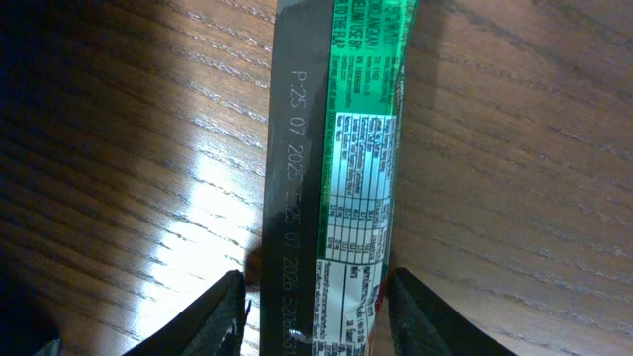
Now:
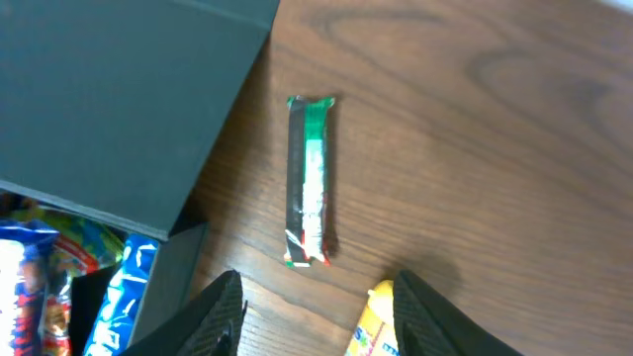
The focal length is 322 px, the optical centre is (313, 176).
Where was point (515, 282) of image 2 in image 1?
out of view
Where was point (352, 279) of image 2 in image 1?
out of view
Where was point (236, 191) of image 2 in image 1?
[118, 266]
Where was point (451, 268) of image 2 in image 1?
out of view
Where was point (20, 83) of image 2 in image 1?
out of view
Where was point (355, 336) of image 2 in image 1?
out of view
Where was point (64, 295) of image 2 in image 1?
out of view
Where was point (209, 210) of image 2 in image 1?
[59, 304]
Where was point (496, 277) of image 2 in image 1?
out of view
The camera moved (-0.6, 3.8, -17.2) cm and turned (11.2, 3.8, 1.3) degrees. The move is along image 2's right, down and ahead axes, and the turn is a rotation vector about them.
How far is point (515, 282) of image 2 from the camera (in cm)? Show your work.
Same point in image 1: out of view, so can't triangulate
Depth ≈ 26.5 cm
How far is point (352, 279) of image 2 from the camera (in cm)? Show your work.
Same point in image 1: out of view, so can't triangulate
Depth ≈ 26.6 cm
